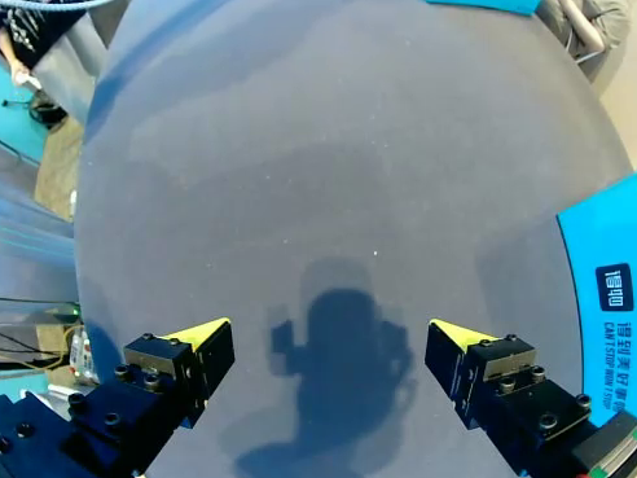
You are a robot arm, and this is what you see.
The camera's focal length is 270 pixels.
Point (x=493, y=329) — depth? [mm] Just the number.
233
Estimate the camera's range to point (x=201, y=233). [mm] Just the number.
270
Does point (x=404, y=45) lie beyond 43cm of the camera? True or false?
false
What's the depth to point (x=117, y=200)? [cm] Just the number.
28.7
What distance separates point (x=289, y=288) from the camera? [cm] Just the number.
25.6
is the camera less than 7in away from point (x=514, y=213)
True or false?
false
